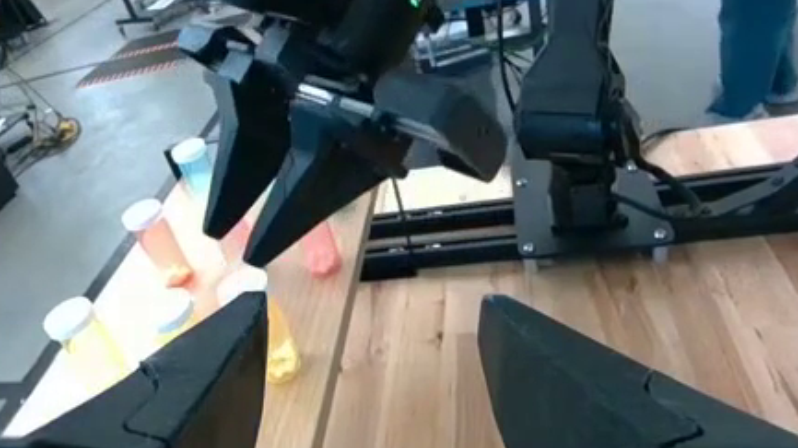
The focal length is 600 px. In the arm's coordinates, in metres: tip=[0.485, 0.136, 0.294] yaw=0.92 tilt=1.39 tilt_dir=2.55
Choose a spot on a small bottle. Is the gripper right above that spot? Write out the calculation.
Small bottle: at (144, 220)
Where the gripper would land: below the image
Offset right in the image ≈ -0.159 m
Offset up in the image ≈ 0.242 m
Image right, in the arm's axes = (cos(yaw), sin(yaw)) = (cos(0.92), sin(0.92)) = (0.606, 0.796)
Image up, in the arm's axes = (-sin(yaw), cos(yaw)) = (-0.796, 0.606)
Move = offset right × image right + offset up × image up = -0.159 × (0.606, 0.796) + 0.242 × (-0.796, 0.606) = (-0.289, 0.020) m
New position = tip + move = (0.485, 0.136) + (-0.289, 0.020) = (0.196, 0.156) m
Distance to move = √((-0.289)² + 0.020²) = 0.290 m
Lined up (within 0.02 m)? 0.290 ≥ 0.02, so no
